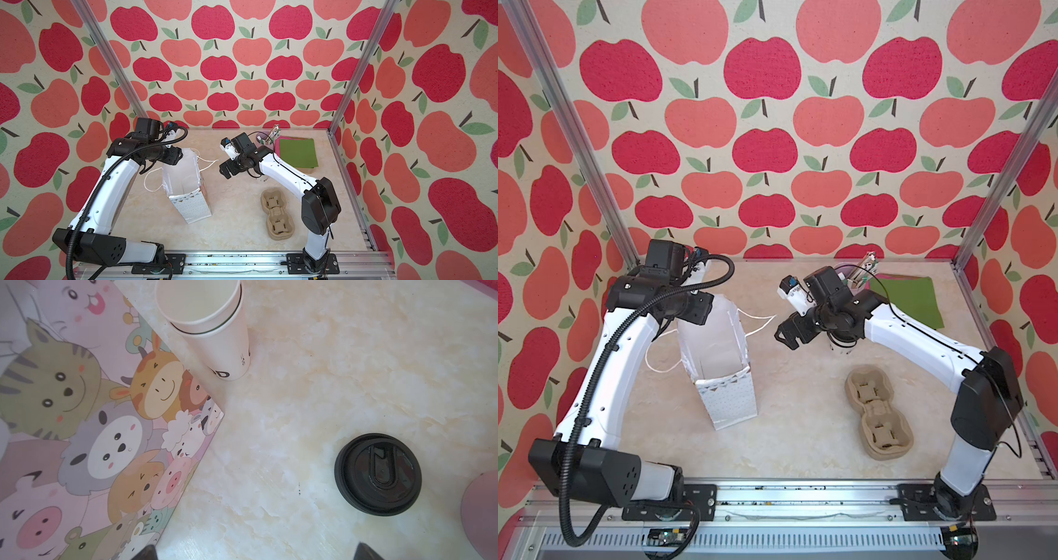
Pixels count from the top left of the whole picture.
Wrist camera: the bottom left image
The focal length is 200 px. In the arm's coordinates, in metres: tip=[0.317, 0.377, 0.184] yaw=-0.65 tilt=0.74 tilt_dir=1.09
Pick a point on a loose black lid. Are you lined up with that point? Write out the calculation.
Loose black lid: at (378, 474)
Going straight down, the gripper lands at: (273, 522)
Offset right in the image: about 0.120 m
Offset up in the image: about 0.052 m
Image right, in the arm's axes = (cos(yaw), sin(yaw)) = (cos(-0.65), sin(-0.65)) = (0.796, -0.605)
Image up, in the arm's axes = (-sin(yaw), cos(yaw)) = (0.605, 0.796)
Move = offset right * image right + offset up * image up = 0.120 * (0.796, -0.605) + 0.052 * (0.605, 0.796) = (0.127, -0.031) m
Goal = tip + move = (0.317, 0.377) + (0.127, -0.031) = (0.444, 0.346) m
Distance to move = sqrt(0.127^2 + (-0.031)^2) = 0.131 m
Lined up (within 0.02 m)? 0.131 >= 0.02, so no
